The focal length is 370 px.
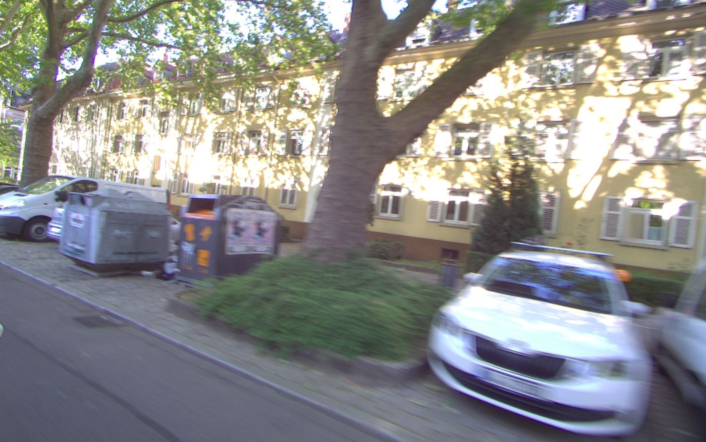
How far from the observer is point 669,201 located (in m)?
13.3

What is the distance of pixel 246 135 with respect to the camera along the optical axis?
24.6m

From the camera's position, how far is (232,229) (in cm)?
691

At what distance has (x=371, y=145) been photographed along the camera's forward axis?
6.24 metres

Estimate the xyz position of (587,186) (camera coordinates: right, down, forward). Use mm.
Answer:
(9124, -1286, 14545)

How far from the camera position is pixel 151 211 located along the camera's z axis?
773cm

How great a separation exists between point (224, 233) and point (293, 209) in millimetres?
15347

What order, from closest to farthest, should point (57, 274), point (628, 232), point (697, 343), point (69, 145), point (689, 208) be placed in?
point (697, 343)
point (57, 274)
point (689, 208)
point (628, 232)
point (69, 145)

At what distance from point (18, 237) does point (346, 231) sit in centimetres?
1093

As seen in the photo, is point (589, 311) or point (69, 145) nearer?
point (589, 311)

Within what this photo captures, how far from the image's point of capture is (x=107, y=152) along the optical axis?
1344 inches

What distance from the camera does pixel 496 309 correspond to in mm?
3669

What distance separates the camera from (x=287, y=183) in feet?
73.9

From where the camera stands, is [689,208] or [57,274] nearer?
[57,274]

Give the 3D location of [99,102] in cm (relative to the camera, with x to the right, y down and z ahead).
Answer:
(-2328, -1047, 3446)

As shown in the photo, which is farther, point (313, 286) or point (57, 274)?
point (57, 274)

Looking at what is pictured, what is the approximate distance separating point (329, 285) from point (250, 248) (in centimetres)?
265

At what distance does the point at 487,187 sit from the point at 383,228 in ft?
21.3

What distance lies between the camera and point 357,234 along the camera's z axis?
612 cm

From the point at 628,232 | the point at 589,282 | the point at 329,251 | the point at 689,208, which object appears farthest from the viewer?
the point at 628,232

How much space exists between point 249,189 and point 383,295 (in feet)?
67.3

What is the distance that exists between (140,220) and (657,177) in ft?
53.9

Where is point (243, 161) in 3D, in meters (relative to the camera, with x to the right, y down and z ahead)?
(-7.22, -3.77, 24.67)
